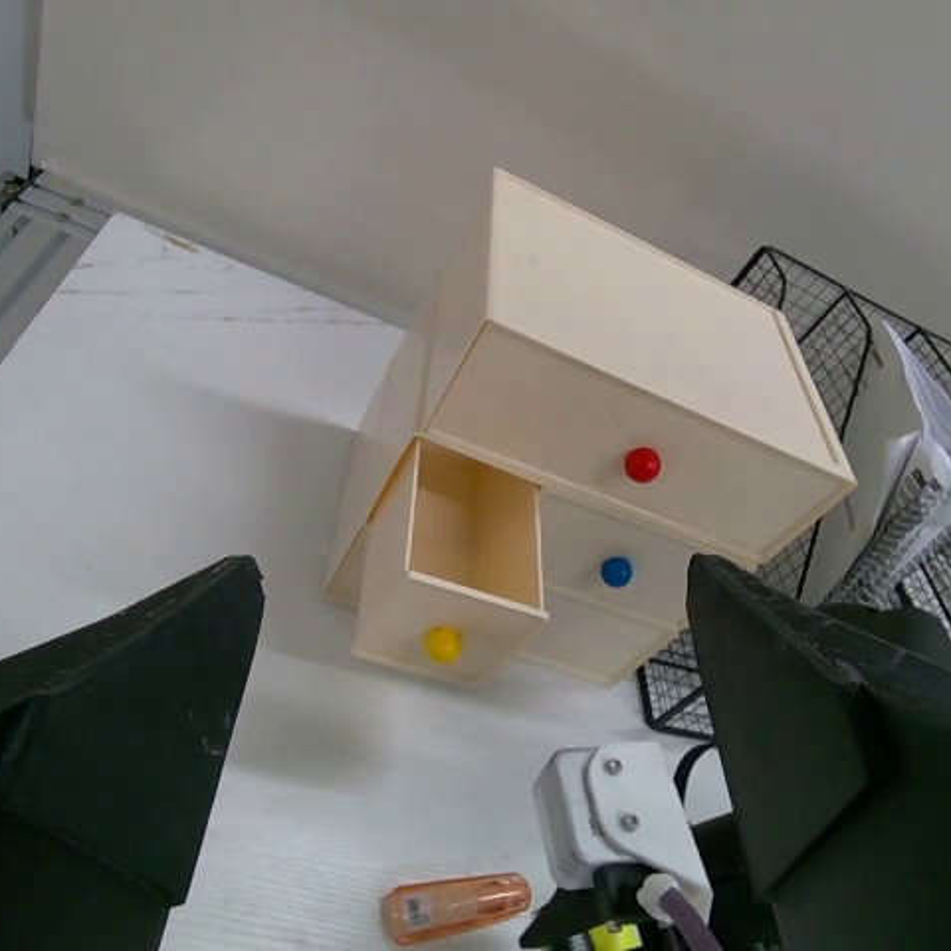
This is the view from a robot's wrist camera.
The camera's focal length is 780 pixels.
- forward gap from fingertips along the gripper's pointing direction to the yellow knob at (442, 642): 9.5 centimeters
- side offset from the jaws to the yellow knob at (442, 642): 2.1 centimeters to the left
